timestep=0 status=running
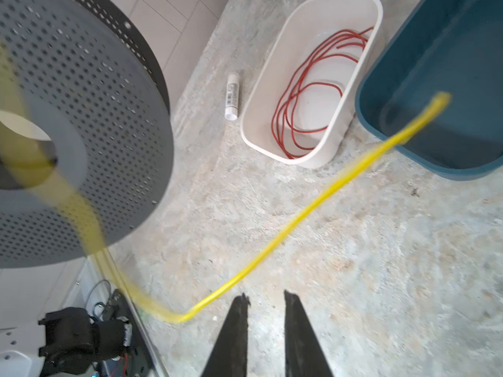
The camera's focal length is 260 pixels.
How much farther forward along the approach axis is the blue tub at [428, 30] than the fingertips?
around 29.9 cm
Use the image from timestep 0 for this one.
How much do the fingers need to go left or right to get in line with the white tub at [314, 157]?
right: 6.6 cm
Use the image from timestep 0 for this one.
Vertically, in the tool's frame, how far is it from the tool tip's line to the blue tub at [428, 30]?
up: 7.6 cm
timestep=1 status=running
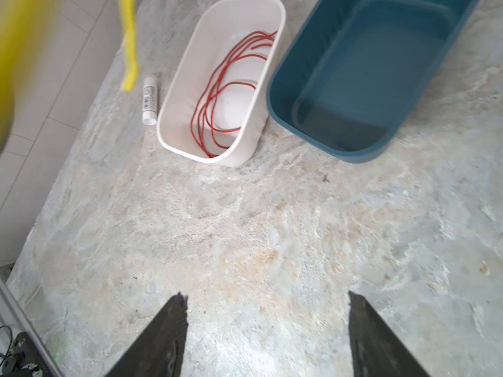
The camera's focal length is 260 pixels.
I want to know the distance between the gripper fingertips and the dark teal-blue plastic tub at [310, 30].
around 33.2 cm
